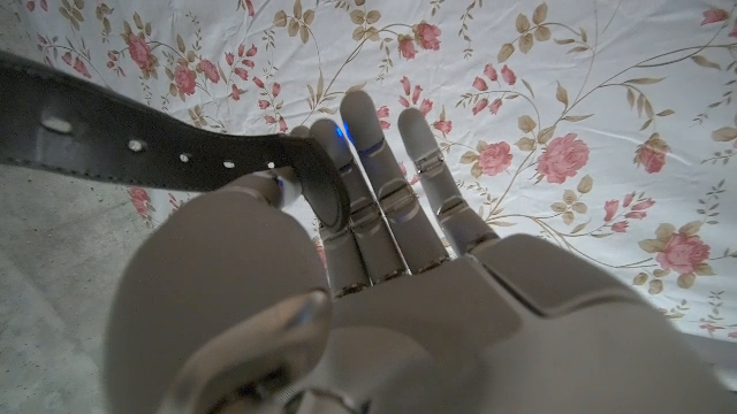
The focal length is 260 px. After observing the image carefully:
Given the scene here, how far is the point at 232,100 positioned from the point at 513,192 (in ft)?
1.713

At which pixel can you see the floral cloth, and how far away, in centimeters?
(599, 104), 33.5 centimeters

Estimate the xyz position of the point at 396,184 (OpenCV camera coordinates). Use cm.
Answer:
(1.5, -1.2, 11.6)

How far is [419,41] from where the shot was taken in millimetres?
365

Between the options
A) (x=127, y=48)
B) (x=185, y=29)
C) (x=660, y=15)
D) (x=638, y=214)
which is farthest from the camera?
(x=127, y=48)

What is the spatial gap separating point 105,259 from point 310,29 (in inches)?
32.76

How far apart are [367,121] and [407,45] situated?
321 millimetres

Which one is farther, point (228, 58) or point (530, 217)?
point (228, 58)

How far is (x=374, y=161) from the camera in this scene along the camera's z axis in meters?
0.117

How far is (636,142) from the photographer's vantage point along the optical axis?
1.113 ft

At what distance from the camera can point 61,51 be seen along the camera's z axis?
0.548m

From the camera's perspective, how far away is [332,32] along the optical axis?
1.286ft

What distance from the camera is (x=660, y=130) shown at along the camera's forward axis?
328 millimetres

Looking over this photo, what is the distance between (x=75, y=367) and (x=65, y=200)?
0.401m

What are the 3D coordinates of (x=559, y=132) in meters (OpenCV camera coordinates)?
(0.275, -0.104, 0.360)

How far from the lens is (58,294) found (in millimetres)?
643

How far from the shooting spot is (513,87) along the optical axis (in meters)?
0.355

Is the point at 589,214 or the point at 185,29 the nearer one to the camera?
the point at 589,214
